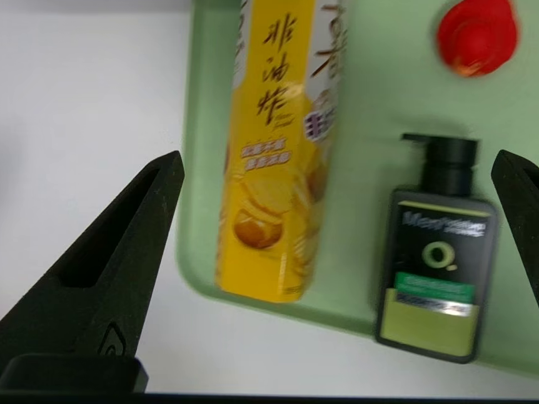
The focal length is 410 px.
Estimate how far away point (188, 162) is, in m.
0.334
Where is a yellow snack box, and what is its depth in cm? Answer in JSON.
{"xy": [291, 37], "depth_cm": 23.5}
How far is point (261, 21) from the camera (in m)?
0.239
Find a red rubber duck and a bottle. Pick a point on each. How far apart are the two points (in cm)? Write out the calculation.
Red rubber duck: at (477, 30), depth: about 22.5 cm
Bottle: at (441, 236), depth: about 24.0 cm
Offset across the image: about 11.7 cm
Depth offset = 24.0 - 22.5 = 1.5 cm
Total distance = sqrt(offset across the image^2 + depth offset^2) = sqrt(11.7^2 + 1.5^2) = 11.8 cm
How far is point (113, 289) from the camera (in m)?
0.075
